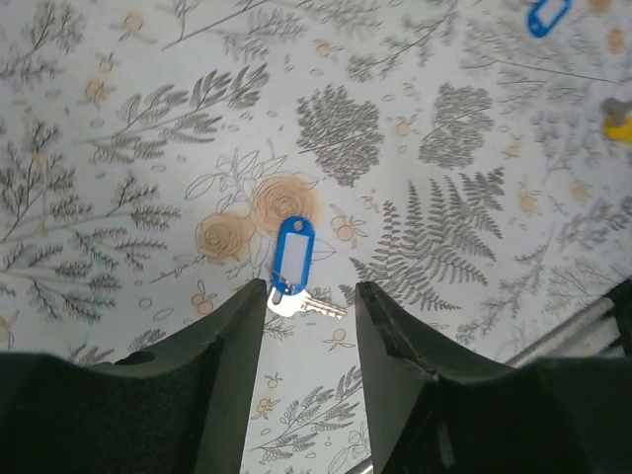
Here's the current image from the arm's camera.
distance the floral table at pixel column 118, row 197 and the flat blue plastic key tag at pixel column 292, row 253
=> 101 mm.
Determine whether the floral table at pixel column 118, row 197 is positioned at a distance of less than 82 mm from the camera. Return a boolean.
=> False
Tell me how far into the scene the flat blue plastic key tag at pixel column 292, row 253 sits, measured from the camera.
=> 236 mm.
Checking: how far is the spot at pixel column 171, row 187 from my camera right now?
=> 212 mm.
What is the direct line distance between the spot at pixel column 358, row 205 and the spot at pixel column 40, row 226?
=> 178 mm.
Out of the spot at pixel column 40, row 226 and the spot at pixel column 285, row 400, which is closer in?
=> The spot at pixel column 40, row 226.
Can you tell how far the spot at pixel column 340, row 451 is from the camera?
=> 255 mm.
